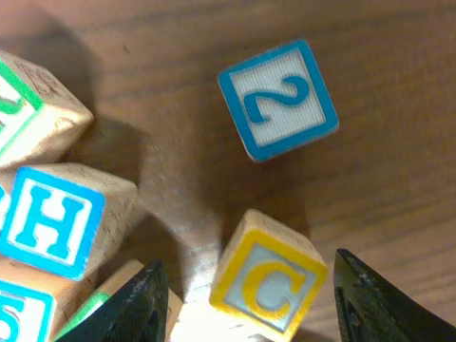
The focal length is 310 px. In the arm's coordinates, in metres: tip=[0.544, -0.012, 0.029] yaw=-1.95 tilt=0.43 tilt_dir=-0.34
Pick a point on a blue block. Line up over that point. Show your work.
Blue block: pixel (273, 85)
Going straight down, the gripper lands at: (240, 277)
Error right in the picture ≈ 0.010 m
Error up in the picture ≈ 0.061 m
Picture right, in the arm's axes = (cos(yaw), sin(yaw)) = (cos(-1.95), sin(-1.95)) = (-0.370, -0.929)
Picture up, in the arm's axes = (-sin(yaw), cos(yaw)) = (0.929, -0.370)
Move = error right * picture right + error up * picture up = 0.010 * (-0.370, -0.929) + 0.061 * (0.929, -0.370) = (0.053, -0.032) m
Target = tip + move = (0.544, -0.012) + (0.053, -0.032) = (0.597, -0.044) m
Distance to move = sqrt(0.053^2 + (-0.032)^2) = 0.062 m
Lined up to begin with (within 0.02 m)? 0.062 >= 0.02, so no
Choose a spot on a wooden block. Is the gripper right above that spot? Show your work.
Wooden block: pixel (14, 119)
Going straight down, the gripper lands at: (240, 277)
Error right in the picture ≈ -0.072 m
Error up in the picture ≈ 0.052 m
Picture right, in the arm's axes = (cos(yaw), sin(yaw)) = (cos(-1.95), sin(-1.95)) = (-0.370, -0.929)
Picture up, in the arm's axes = (-sin(yaw), cos(yaw)) = (0.929, -0.370)
Move = error right * picture right + error up * picture up = -0.072 * (-0.370, -0.929) + 0.052 * (0.929, -0.370) = (0.075, 0.048) m
Target = tip + move = (0.544, -0.012) + (0.075, 0.048) = (0.619, 0.036) m
Distance to move = sqrt(0.075^2 + 0.048^2) = 0.089 m
Lined up (within 0.02 m)? 0.089 >= 0.02, so no
